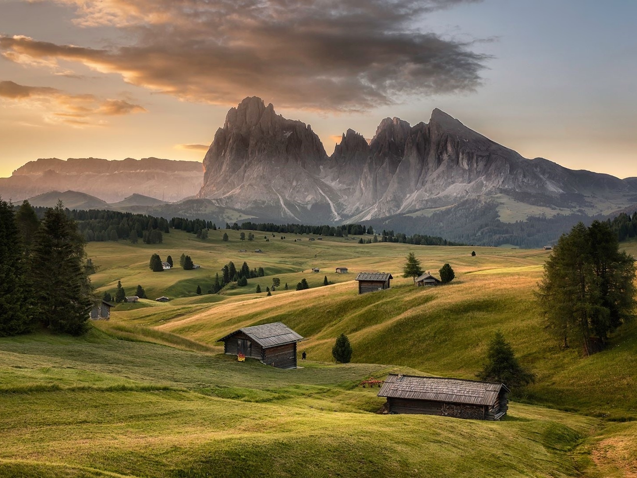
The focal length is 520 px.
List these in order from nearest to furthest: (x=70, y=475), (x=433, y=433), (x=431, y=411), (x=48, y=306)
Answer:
(x=70, y=475)
(x=433, y=433)
(x=431, y=411)
(x=48, y=306)

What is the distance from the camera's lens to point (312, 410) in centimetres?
3932

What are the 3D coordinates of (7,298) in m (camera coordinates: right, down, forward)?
(-33.06, 6.28, 55.76)

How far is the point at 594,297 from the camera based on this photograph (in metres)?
64.4

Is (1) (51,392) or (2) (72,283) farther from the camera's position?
(2) (72,283)

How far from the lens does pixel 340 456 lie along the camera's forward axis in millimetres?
25976

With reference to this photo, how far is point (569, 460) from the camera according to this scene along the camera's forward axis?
35.9m

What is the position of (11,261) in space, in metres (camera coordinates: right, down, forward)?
(-34.34, 2.55, 58.68)

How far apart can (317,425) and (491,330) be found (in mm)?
50122

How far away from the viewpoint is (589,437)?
4268 cm

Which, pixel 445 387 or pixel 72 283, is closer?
pixel 445 387

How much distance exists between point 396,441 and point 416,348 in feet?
152

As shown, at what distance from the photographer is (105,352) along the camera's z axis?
54.4m

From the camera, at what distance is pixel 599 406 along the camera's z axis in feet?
175

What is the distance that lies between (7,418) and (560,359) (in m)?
60.5

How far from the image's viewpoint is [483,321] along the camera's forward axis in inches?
3065

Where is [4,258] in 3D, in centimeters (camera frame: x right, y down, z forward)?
(-3479, 218, 5818)

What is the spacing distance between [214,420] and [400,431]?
11505 mm

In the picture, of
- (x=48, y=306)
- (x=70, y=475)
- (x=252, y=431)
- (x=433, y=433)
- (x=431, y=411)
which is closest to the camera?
(x=70, y=475)

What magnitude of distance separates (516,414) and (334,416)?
842 inches

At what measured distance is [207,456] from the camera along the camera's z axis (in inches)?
880

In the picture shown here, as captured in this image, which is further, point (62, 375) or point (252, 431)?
point (62, 375)

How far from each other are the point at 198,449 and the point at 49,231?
170 ft
